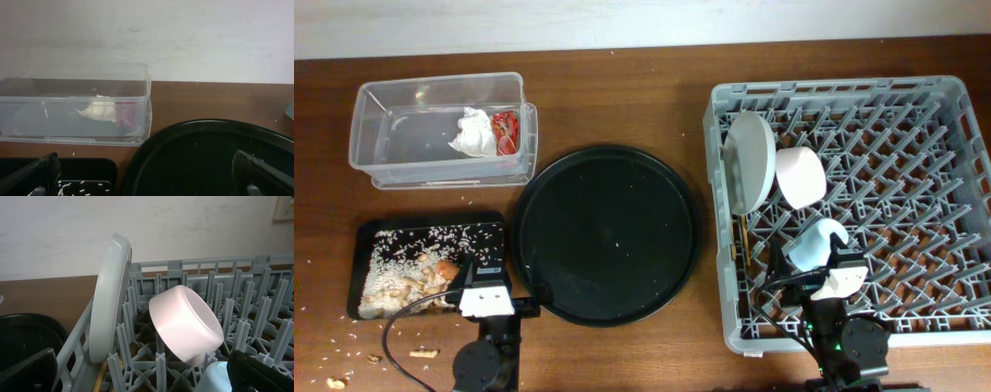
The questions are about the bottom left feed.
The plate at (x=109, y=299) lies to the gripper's left.
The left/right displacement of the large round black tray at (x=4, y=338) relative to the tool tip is thirty centimetres to the left.
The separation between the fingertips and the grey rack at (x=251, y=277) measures forty-one centimetres.
